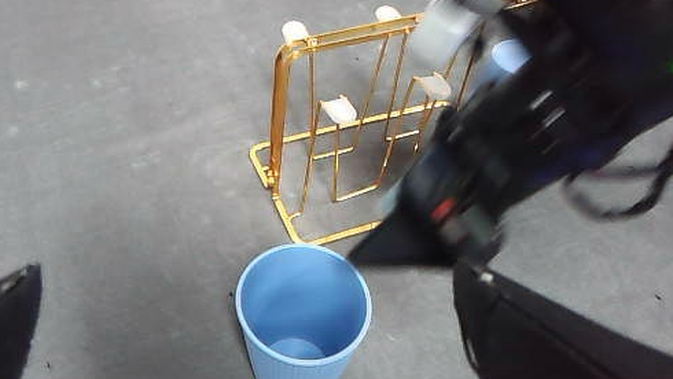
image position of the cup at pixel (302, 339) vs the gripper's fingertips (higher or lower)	lower
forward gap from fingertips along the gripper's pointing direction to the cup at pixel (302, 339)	280 millimeters
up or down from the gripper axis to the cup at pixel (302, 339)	down
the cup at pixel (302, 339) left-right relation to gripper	right
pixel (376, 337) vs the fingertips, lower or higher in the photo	lower
